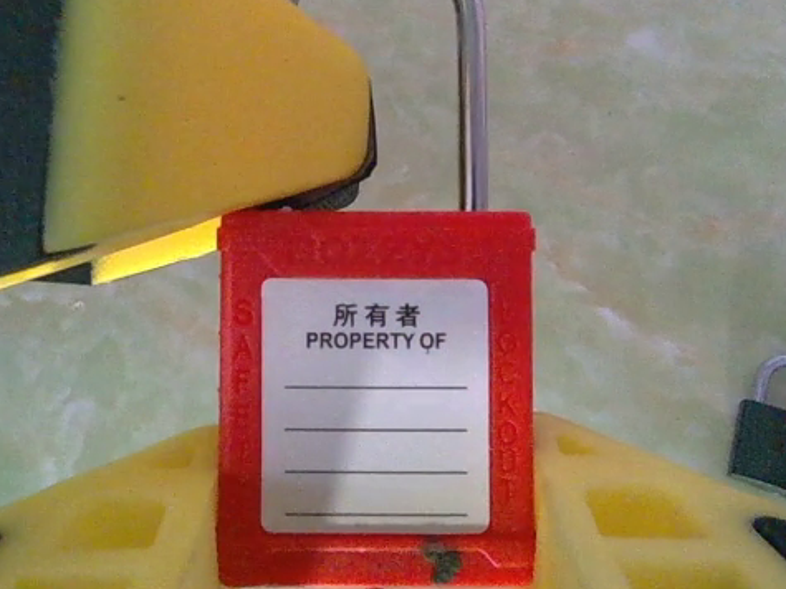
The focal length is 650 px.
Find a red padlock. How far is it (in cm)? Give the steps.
Pixel: (378, 449)
Endpoints: (222, 253), (531, 253)
Size in pixels = 531 - 222 = 309 px
Physical size ~ 3.7 cm
Distance from the camera = focal length * physical size / size in pixels = 650 * 3.7 / 309 = 7.8 cm
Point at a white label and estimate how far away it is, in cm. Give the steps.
Pixel: (374, 363)
Endpoints: (375, 280), (375, 531)
Size in pixels = 531 - 280 = 251 px
Physical size ~ 2.9 cm
Distance from the camera = focal length * physical size / size in pixels = 650 * 2.9 / 251 = 7.5 cm
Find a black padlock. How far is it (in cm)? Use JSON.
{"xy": [785, 450], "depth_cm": 22.3}
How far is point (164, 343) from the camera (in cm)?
32.5
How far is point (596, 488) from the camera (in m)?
0.071
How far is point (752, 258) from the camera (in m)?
0.267
